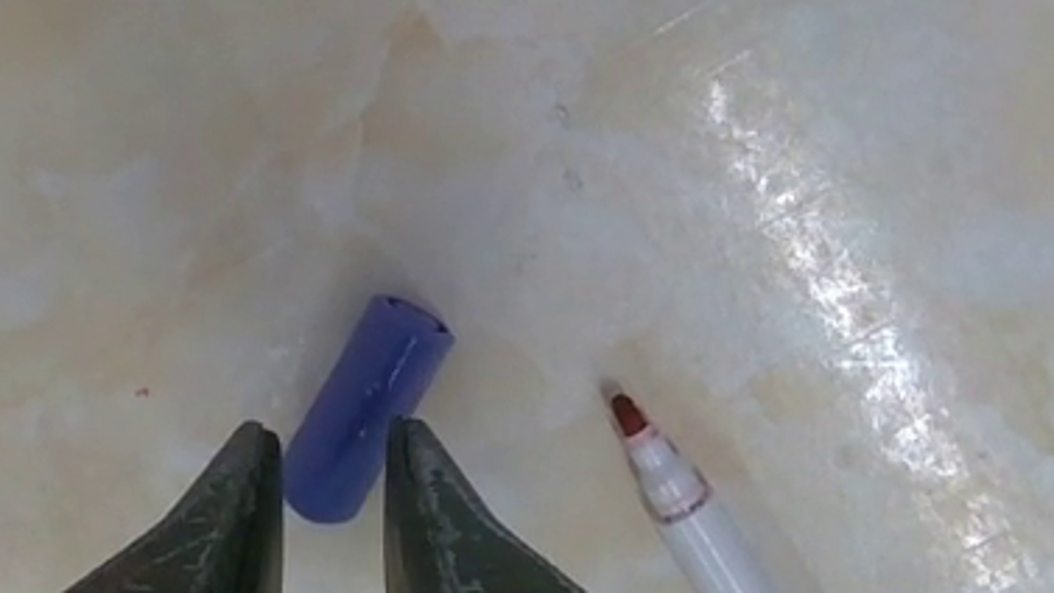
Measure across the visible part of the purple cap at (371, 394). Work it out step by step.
Real span ~ 3.3 cm
Edge pixels: (303, 514), (422, 305)
Apparent span = sqrt((422 - 303)**2 + (514 - 305)**2) = 241 px
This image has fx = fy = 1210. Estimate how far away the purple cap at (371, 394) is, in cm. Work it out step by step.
Depth = focal length * real span / apparent span = 1210 * 3.3 / 241 = 16.6 cm
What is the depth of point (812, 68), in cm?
15.3
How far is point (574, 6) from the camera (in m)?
0.15
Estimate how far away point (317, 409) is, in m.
0.17
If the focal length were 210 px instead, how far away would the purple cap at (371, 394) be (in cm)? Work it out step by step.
Depth = focal length * real span / apparent span = 210 * 3.3 / 241 = 2.9 cm
